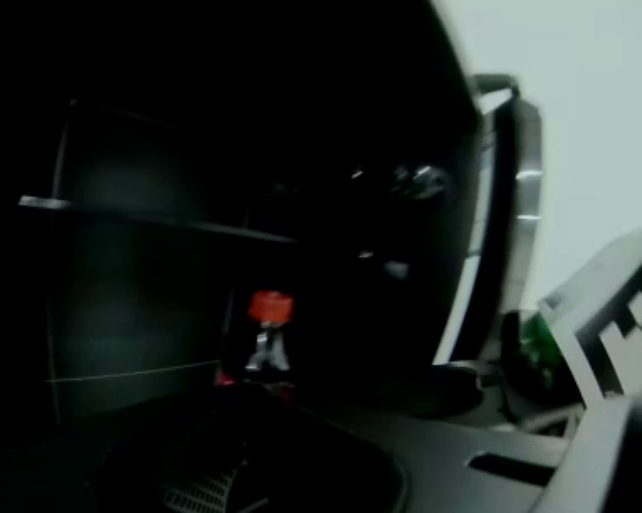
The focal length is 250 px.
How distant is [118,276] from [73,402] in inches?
7.10

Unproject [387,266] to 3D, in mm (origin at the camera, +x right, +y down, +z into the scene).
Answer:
(68, 10, 266)

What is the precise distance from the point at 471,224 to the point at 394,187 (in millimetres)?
79

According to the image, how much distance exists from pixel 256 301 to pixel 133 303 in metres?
0.194

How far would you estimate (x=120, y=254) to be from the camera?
0.236 metres

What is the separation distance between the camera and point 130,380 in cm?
24.9

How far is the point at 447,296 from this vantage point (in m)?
0.239

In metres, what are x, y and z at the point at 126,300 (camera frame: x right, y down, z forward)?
(-0.231, 0.056, 0.245)

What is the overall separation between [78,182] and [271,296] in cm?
25.1

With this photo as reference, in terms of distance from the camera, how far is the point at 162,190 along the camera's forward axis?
267 mm

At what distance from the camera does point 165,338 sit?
290 mm

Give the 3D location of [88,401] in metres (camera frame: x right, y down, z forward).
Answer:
(-0.279, 0.191, 0.205)

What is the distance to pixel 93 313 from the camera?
8.38 inches

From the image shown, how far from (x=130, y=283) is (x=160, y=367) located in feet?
0.429

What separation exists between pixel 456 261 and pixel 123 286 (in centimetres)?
36.0

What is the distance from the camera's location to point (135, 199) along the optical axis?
242 mm

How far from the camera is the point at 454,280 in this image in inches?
9.33

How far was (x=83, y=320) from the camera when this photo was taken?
0.203 m
